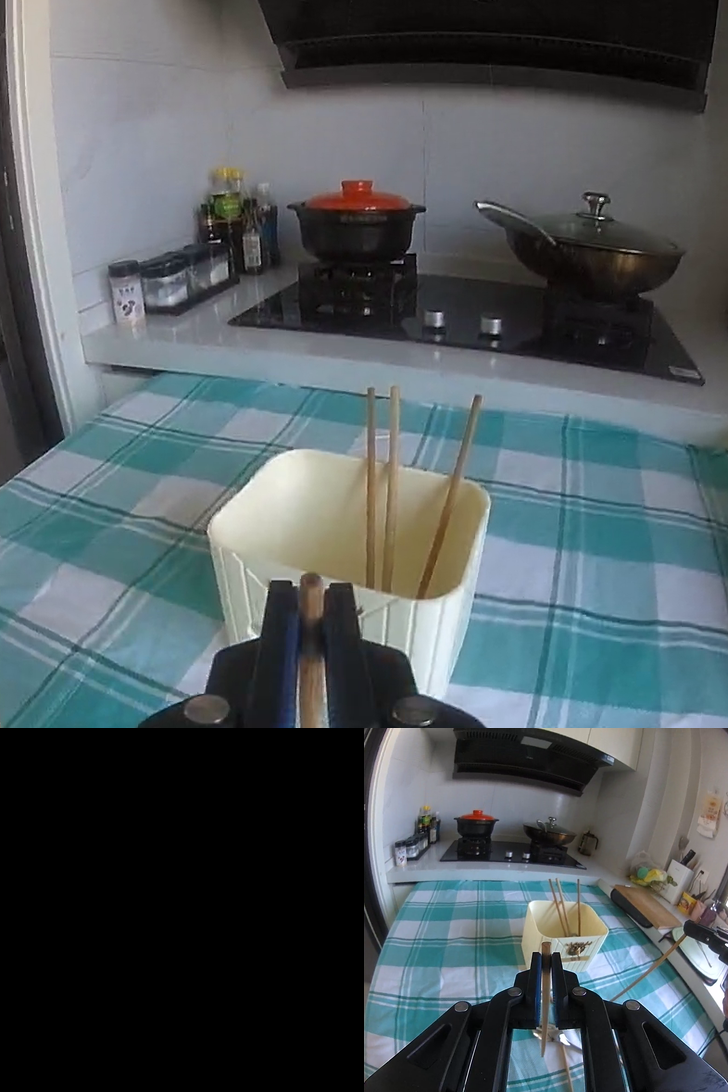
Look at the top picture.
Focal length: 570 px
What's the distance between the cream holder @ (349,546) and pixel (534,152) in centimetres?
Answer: Roughly 100.7cm.
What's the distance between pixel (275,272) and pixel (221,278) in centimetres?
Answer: Roughly 14.8cm.
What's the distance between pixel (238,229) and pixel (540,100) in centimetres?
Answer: Roughly 72.4cm.
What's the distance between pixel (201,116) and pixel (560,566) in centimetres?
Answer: Roughly 117.1cm.
